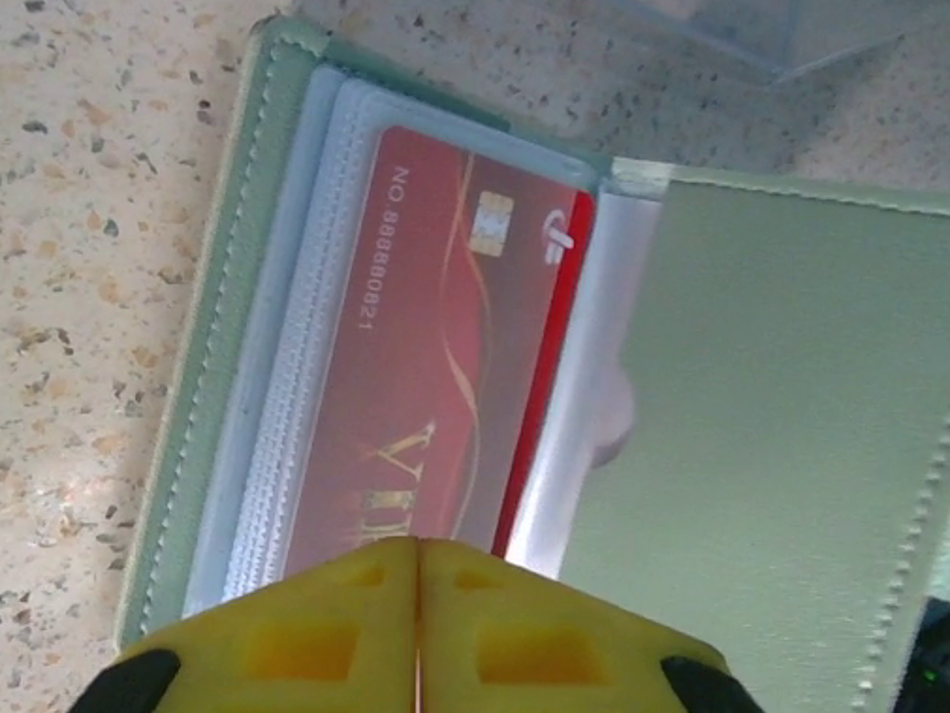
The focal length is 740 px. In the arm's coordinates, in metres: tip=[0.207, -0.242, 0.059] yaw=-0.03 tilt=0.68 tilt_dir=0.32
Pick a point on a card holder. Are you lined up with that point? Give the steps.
Card holder: at (213, 386)
Going straight down, the gripper lands at: (288, 474)
Gap right in the image ≈ -0.010 m
Gap up in the image ≈ 0.017 m
Image right, in the arm's axes = (cos(yaw), sin(yaw)) = (cos(-0.03), sin(-0.03)) = (1.000, -0.030)
Image up, in the arm's axes = (-sin(yaw), cos(yaw)) = (0.030, 1.000)
Move = gap right × image right + gap up × image up = -0.010 × (1.000, -0.030) + 0.017 × (0.030, 1.000) = (-0.009, 0.017) m
Goal = tip + move = (0.207, -0.242) + (-0.009, 0.017) = (0.198, -0.225) m
Distance to move = √((-0.009)² + 0.017²) = 0.019 m
Lined up (within 0.02 m)? 0.019 < 0.02, so yes
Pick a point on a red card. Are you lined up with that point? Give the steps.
Red card: at (437, 367)
Going straight down, the gripper lands at: (288, 474)
Gap right in the image ≈ 0.030 m
Gap up in the image ≈ 0.013 m
Image right, in the arm's axes = (cos(yaw), sin(yaw)) = (cos(-0.03), sin(-0.03)) = (1.000, -0.030)
Image up, in the arm's axes = (-sin(yaw), cos(yaw)) = (0.030, 1.000)
Move = gap right × image right + gap up × image up = 0.030 × (1.000, -0.030) + 0.013 × (0.030, 1.000) = (0.030, 0.012) m
Goal = tip + move = (0.207, -0.242) + (0.030, 0.012) = (0.237, -0.230) m
Distance to move = √(0.030² + 0.012²) = 0.032 m
Lined up (within 0.02 m)? 0.032 ≥ 0.02, so no
